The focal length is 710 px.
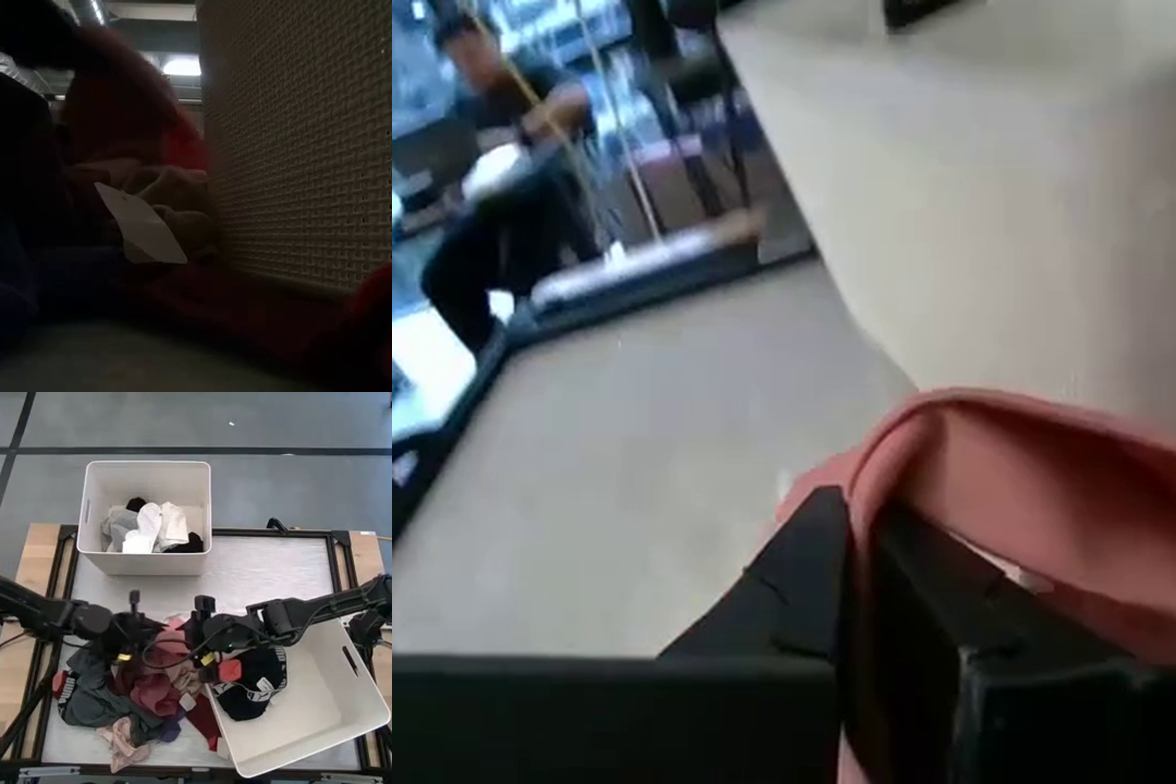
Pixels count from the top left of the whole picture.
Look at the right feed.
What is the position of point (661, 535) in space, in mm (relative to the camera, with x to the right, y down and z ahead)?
(-73, 84, 413)

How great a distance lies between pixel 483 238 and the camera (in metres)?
2.271

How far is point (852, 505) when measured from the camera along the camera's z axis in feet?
0.310

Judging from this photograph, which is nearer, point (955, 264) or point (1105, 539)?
point (1105, 539)

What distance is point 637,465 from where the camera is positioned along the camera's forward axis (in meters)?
0.480

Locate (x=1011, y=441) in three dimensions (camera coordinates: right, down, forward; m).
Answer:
(0.032, 0.007, 0.100)

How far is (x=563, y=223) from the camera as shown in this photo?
2250 millimetres

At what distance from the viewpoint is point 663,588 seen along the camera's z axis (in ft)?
1.239

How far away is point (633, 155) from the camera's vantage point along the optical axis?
9.727 ft

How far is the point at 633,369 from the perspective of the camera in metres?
0.594

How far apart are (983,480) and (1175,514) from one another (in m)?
0.032

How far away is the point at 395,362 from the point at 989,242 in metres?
3.431

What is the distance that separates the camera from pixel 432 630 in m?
0.415

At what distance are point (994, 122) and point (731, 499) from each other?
0.292m

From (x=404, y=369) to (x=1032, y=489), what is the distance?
3466 mm

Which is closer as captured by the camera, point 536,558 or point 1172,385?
point 1172,385
